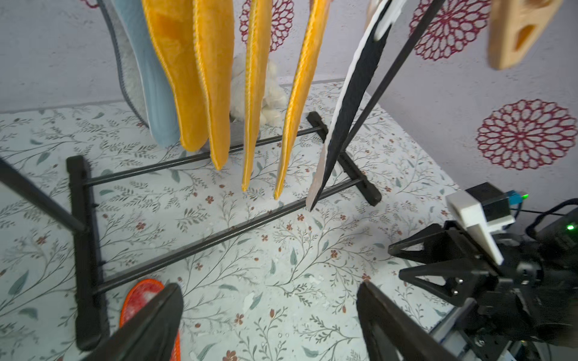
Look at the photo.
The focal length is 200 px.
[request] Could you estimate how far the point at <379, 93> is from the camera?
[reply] About 441 mm
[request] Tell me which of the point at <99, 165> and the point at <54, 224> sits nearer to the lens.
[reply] The point at <54, 224>
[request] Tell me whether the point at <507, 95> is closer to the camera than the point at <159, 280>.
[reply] No
